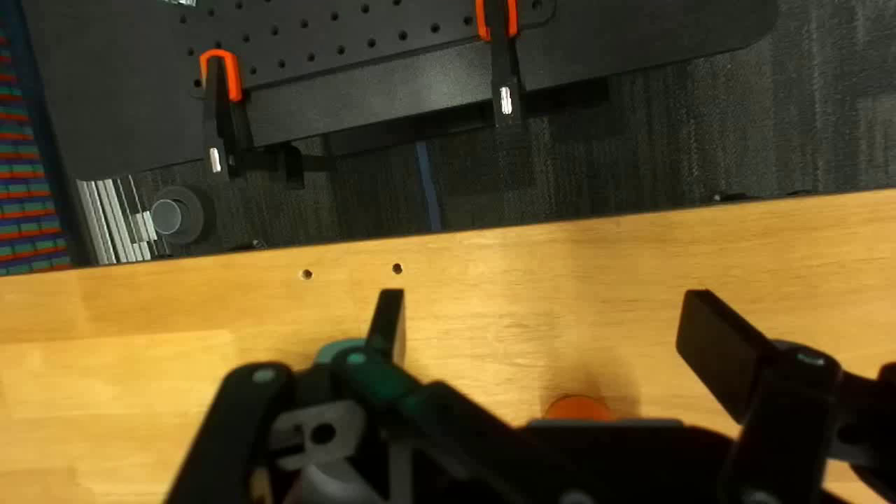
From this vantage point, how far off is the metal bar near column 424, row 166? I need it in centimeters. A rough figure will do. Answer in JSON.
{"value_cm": 123}
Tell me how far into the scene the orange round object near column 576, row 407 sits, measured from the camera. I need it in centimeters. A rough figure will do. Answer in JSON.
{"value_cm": 40}
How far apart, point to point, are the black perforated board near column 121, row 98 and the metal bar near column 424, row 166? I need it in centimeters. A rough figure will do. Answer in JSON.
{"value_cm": 81}
